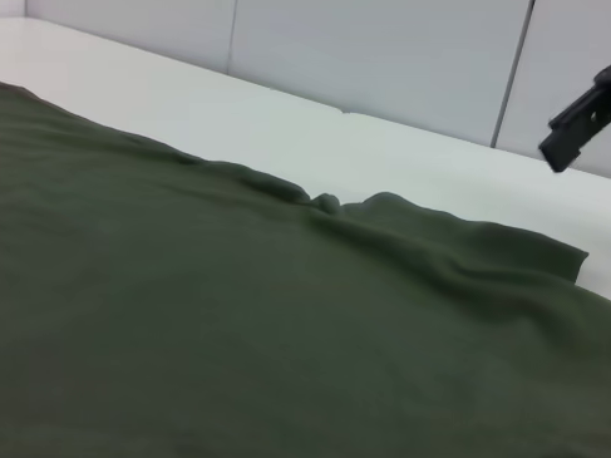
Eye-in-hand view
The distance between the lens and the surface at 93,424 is 12.7 inches.
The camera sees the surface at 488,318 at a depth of 18.6 inches.
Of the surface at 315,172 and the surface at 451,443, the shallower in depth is the surface at 451,443.
